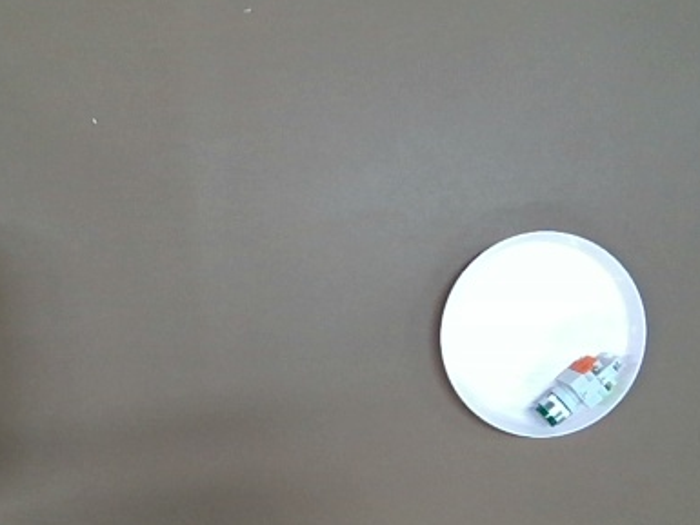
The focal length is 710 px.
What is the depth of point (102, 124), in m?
0.625
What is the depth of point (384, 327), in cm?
64.2
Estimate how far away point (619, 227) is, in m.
0.634
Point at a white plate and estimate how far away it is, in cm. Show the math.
Location: (546, 298)
Endpoints: (442, 320), (643, 349)
Size in the image = √((643 - 442)² + (349 - 320)²) = 203 px
True size ≈ 18.4 cm
Distance = focal length · true size / size in the image = 710 · 18.4 / 203 = 64.4 cm
